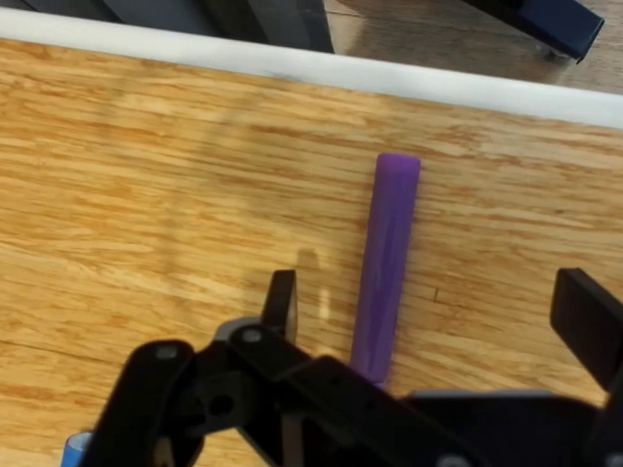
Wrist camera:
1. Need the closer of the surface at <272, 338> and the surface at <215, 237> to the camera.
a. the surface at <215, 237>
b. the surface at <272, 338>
b.
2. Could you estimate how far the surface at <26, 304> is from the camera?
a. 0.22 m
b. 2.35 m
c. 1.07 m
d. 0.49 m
a.
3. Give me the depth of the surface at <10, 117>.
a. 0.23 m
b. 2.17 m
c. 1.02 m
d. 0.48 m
a.
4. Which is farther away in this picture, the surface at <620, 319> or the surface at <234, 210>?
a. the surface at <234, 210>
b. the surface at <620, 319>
a.
